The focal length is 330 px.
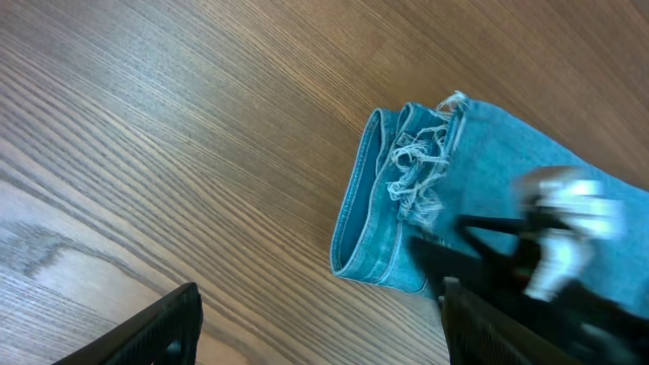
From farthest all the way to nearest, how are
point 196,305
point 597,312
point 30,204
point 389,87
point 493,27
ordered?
point 493,27, point 389,87, point 30,204, point 597,312, point 196,305

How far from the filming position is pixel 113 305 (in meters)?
0.29

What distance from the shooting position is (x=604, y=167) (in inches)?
17.20

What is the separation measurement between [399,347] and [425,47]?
333 mm

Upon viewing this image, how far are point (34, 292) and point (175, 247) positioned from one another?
0.11 m

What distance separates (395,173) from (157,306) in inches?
9.86

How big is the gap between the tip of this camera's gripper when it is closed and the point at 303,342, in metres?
0.27

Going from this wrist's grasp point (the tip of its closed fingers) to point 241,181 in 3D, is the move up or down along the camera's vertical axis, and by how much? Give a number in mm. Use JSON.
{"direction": "up", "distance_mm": 35}

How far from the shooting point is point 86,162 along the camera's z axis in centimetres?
27.7

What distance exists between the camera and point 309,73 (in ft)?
1.07

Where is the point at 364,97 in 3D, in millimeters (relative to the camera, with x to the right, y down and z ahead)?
(41, -89, 342)

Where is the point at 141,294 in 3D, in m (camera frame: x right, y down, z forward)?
(-0.165, 0.100, 0.293)

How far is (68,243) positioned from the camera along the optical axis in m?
0.28

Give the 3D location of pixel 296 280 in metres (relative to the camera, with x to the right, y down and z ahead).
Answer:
(-0.029, 0.097, 0.330)

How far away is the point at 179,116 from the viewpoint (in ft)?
0.97

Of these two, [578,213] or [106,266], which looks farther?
[106,266]

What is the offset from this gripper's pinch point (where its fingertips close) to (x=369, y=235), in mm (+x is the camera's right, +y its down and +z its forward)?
(40, 12, 192)

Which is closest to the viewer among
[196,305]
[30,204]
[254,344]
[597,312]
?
[196,305]

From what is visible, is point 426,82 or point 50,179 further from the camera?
point 426,82

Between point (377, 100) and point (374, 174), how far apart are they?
0.08 meters

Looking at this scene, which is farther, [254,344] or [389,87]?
[389,87]

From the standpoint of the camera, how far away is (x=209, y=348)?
31.1 centimetres

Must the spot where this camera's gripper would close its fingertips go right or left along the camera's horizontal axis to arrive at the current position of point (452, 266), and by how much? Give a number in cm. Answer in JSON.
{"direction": "right", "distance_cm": 9.2}

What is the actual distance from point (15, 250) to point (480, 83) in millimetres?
479

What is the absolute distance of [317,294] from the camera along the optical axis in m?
0.34

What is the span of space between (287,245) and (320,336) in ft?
0.34

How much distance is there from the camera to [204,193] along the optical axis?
11.95 inches
